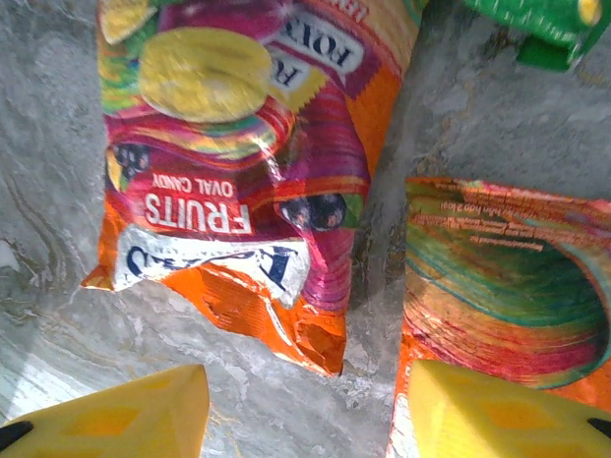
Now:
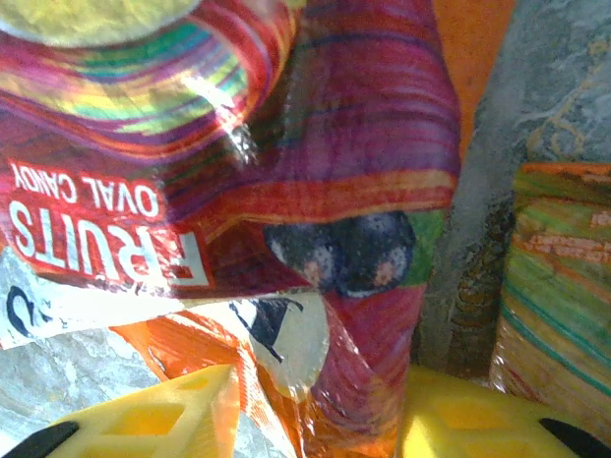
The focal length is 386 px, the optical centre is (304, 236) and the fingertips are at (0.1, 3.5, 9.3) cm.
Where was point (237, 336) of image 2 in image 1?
[259, 283]
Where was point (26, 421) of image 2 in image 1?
[98, 367]
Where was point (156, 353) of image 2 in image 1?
[206, 298]
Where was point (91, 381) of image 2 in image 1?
[152, 331]
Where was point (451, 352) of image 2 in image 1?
[385, 290]
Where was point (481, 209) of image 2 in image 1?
[397, 205]
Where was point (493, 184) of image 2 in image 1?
[401, 191]
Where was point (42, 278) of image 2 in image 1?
[161, 234]
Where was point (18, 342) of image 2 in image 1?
[128, 283]
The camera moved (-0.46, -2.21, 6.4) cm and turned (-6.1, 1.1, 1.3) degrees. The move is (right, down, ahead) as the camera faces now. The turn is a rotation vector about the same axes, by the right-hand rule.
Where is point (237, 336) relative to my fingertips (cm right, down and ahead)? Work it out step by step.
In image 1: (259, 283)
Lens distortion: small
With the camera's turn undone = (259, 283) rotated by (6.1, -1.1, -1.3) degrees = (252, 243)
Disparity in y = 243 − 336 = -93 px
Pixels from centre = 243 − 236 = 7 px
Depth = (focal length × move down − pixels from centre × move ahead) / disparity = (386 × (-2.21) − 7 × 6.4) / (-93) = (-853.06 − 44.8) / (-93) = -897.86 / (-93) = 9.7 cm
Right of the camera = (x − centre x) × depth / focal length = (237 − 304) × 9.7 / 386 = -1.7 cm
Down from the camera = (y − centre y) × depth / focal length = (336 − 236) × 9.7 / 386 = 2.5 cm
Offset = (right, down, depth) − fingertips = (-1.7, 2.5, 9.7) − (0.1, 3.5, 9.3) = (-1.8, -1.0, 0.4) cm
Would the fingertips close on that exact spot? maybe
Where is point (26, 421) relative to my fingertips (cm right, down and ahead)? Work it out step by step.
In image 1: (98, 367)
Lens distortion: small
With the camera's turn undone = (98, 367) rotated by (6.1, -1.1, -1.3) degrees = (97, 328)
Disparity in y = 328 − 421 = -93 px
Pixels from centre = 328 − 236 = 92 px
Depth = (focal length × move down − pixels from centre × move ahead) / disparity = (386 × (-2.21) − 92 × 6.4) / (-93) = (-853.06 − 588.8) / (-93) = -1441.86 / (-93) = 15.5 cm
Right of the camera ≈ -11.3 cm
Down from the camera ≈ 7.5 cm
Offset = (right, down, depth) − fingertips = (-11.3, 7.5, 15.5) − (0.1, 3.5, 9.3) = (-11.4, 4.0, 6.2) cm
Would the fingertips close on that exact spot? no
